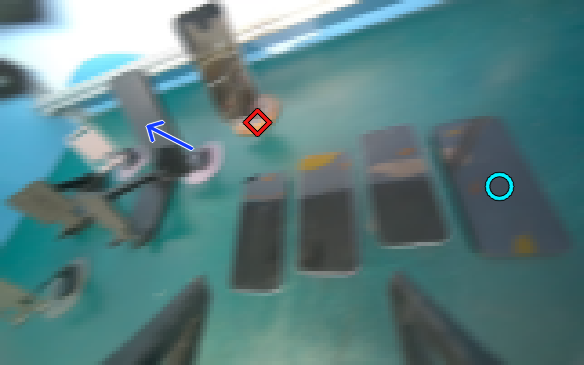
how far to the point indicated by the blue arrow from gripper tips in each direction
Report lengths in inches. Looks like 8.2 inches left, 0.1 inches up and 9.1 inches forward.
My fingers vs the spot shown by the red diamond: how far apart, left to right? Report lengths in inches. 2.4 inches left, approximately.
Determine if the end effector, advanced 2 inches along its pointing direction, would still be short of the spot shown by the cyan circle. Yes.
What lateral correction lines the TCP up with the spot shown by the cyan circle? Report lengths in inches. Approximately 8.6 inches right.
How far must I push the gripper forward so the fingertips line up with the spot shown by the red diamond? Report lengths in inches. Something like 12.0 inches.
